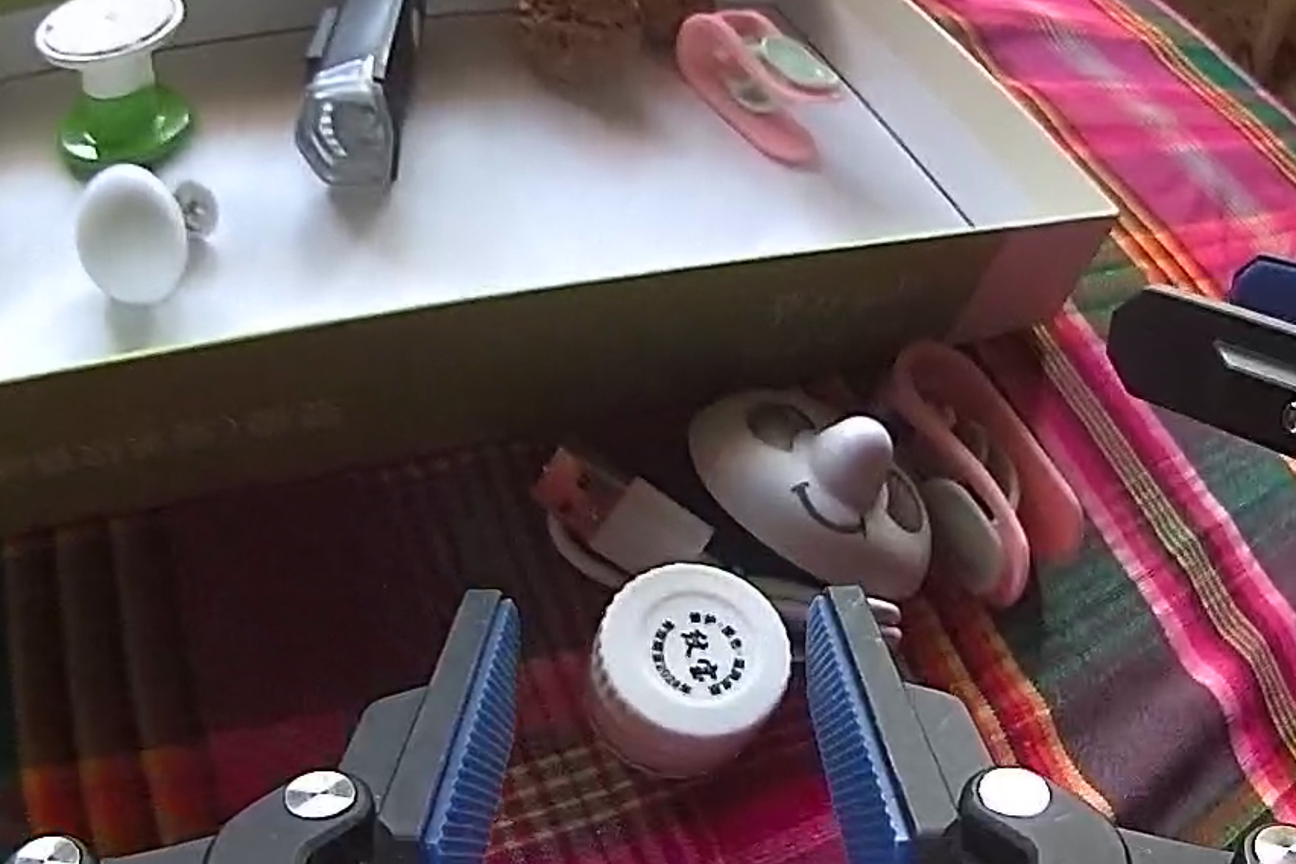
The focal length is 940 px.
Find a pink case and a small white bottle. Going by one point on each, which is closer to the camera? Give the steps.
Pink case: at (755, 81), depth ≈ 22.9 cm
Small white bottle: at (695, 681), depth ≈ 11.9 cm
Comparison: 11.9 < 22.9
Answer: small white bottle
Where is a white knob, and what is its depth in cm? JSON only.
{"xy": [132, 240], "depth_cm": 14.5}
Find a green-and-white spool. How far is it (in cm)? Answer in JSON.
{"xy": [113, 73], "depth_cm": 16.5}
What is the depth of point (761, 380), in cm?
17.2
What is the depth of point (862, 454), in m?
0.139
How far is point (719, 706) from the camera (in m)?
0.117
